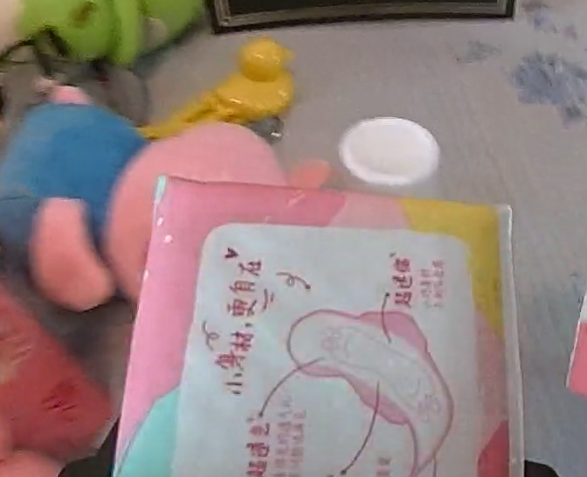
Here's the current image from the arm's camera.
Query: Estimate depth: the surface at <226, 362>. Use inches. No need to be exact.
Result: 3 inches
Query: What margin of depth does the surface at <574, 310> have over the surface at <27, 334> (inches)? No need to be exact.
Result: 3 inches
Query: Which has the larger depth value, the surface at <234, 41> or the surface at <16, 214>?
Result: the surface at <234, 41>
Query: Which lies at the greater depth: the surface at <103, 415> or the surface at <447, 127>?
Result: the surface at <447, 127>
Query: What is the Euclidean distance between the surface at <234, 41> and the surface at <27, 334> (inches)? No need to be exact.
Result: 13 inches
